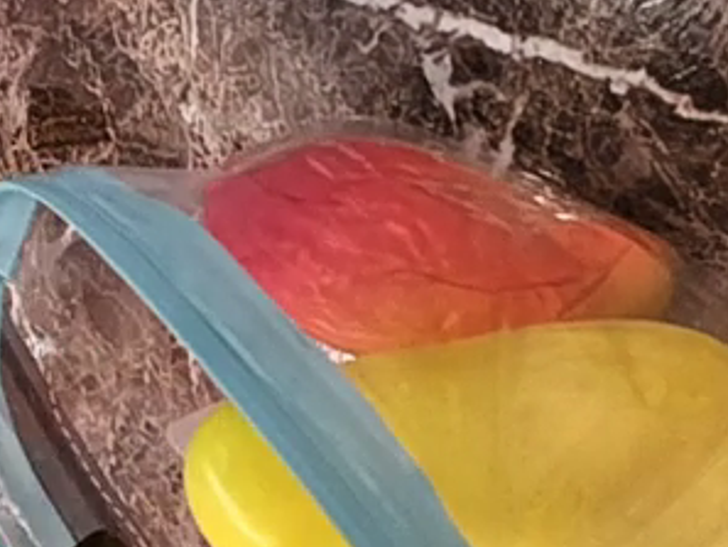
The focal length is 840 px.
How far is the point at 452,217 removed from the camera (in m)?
0.17

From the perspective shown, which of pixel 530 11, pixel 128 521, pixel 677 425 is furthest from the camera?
pixel 128 521

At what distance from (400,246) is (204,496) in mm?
64

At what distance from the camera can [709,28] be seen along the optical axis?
0.583ft

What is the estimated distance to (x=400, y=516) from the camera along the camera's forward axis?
0.345 ft

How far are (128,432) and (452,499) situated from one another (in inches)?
8.08

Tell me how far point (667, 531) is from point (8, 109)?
32.8 cm

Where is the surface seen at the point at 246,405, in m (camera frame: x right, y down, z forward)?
(-0.015, 0.016, 0.103)

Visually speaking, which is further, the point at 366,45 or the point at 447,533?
the point at 366,45

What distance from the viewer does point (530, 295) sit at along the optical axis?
0.16m

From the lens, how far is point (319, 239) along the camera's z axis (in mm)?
174

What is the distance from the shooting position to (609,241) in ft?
0.55

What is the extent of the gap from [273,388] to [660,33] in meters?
0.14

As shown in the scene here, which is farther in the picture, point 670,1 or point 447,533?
point 670,1

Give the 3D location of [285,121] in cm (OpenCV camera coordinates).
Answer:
(-2.4, -4.6, 25.4)

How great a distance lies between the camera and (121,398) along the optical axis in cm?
30.6

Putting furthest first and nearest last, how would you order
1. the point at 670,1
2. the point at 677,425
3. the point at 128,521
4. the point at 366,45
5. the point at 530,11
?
the point at 128,521, the point at 366,45, the point at 530,11, the point at 670,1, the point at 677,425

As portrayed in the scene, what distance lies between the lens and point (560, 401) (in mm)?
133

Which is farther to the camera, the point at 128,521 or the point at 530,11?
the point at 128,521

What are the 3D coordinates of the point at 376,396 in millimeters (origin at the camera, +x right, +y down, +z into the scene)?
(2, 20, 138)

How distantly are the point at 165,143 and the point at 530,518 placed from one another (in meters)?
0.20

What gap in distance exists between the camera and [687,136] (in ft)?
0.60
